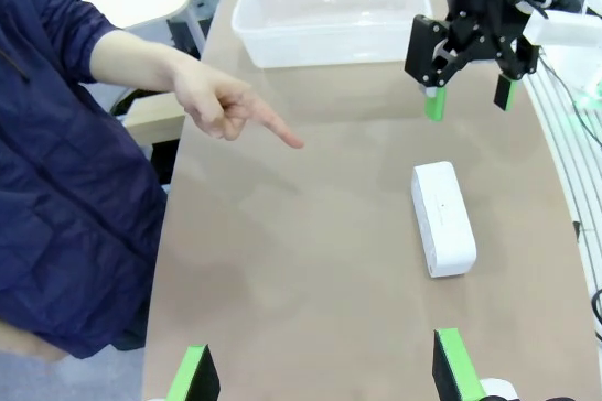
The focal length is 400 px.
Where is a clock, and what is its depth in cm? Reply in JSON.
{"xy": [443, 218], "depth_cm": 44.5}
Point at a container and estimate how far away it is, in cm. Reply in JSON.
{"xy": [328, 42], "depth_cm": 59.9}
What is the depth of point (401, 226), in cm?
52.4
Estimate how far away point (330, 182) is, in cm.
56.2
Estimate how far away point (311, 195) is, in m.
0.555
